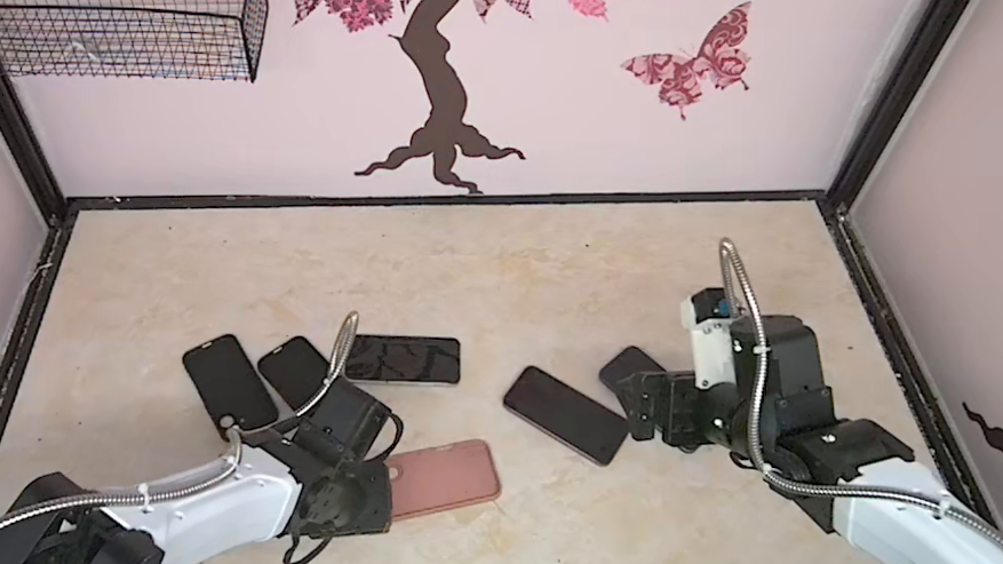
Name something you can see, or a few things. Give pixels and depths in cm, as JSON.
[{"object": "purple smartphone black screen", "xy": [572, 414], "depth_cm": 100.6}, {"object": "black phone case", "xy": [235, 398], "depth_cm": 101.9}, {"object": "black phone", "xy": [629, 363], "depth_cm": 105.3}, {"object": "black phone case horizontal", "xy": [445, 359], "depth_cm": 106.0}]
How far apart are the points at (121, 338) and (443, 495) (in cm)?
46.8
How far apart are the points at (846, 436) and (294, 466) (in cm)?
42.2
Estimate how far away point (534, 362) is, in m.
1.051
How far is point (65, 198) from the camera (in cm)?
126.0
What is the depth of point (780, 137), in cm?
123.0
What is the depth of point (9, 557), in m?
0.465
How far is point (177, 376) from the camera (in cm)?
103.8
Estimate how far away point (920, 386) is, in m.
1.089
